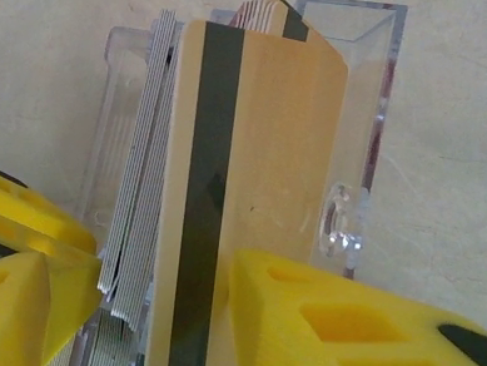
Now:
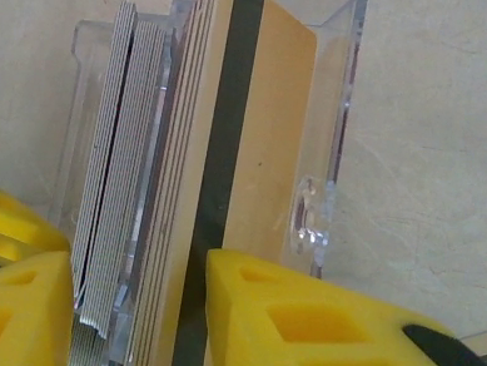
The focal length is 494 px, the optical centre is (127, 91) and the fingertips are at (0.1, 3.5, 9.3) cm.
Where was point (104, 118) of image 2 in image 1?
[140, 118]
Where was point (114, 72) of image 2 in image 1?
[153, 77]
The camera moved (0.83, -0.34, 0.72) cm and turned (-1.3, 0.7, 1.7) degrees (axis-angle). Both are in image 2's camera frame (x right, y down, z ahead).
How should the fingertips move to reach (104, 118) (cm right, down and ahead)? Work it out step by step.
In image 1: (140, 118)
Lens distortion: small
Corrected for the turn = (140, 118) rotated by (1.3, -0.7, -1.7) degrees = (135, 106)
Disparity in x = 135 - 104 = 31 px
Pixels from centre = 135 - 127 = 8 px
Depth = (focal length * move right - pixels from centre * move ahead) / disparity = (494 * 0.83 - 8 * 0.72) / 31 = (410.02 - 5.76) / 31 = 404.26 / 31 = 13.0 cm
Right of the camera = (x - centre x) * depth / focal length = (104 - 127) * 13.0 / 494 = -0.6 cm
Down from the camera = (y - centre y) * depth / focal length = (118 - 91) * 13.0 / 494 = 0.7 cm
Offset = (right, down, depth) - fingertips = (-0.6, 0.7, 13.0) - (0.1, 3.5, 9.3) = (-0.7, -2.8, 3.7) cm
Between the fingers? no
